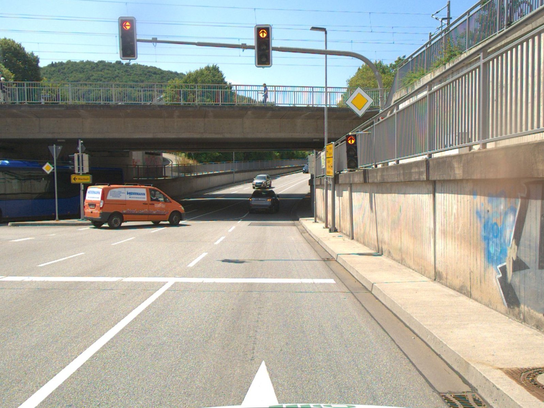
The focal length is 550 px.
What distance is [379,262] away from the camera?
1171cm

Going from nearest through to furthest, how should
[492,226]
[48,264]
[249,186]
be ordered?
[492,226], [48,264], [249,186]

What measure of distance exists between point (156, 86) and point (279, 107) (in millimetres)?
7452

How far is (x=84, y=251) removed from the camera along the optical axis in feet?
51.1

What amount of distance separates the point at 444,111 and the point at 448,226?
1.81 meters

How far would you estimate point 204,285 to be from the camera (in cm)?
970

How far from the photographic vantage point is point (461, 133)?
8123 mm

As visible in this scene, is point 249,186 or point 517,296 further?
point 249,186

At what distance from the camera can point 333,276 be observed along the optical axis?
35.5 ft

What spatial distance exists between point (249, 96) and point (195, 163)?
44.2 m

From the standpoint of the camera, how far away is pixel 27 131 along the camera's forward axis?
3392 centimetres

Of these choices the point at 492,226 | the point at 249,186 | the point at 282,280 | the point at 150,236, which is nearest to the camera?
the point at 492,226

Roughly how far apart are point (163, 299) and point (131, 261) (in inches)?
204

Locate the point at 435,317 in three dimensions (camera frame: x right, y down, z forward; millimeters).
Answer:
(1899, 1263, 6359)

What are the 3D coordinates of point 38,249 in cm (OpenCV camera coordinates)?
(-680, 126, 1613)

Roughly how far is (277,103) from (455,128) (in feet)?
96.4

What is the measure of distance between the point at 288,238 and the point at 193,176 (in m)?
44.5

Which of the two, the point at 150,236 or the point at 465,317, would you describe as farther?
the point at 150,236

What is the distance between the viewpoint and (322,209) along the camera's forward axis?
95.8 ft

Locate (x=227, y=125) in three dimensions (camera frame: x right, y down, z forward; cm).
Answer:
(-287, -491, 3596)

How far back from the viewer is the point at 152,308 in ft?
25.1

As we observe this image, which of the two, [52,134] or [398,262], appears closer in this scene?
[398,262]

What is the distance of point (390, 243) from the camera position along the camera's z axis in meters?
12.8
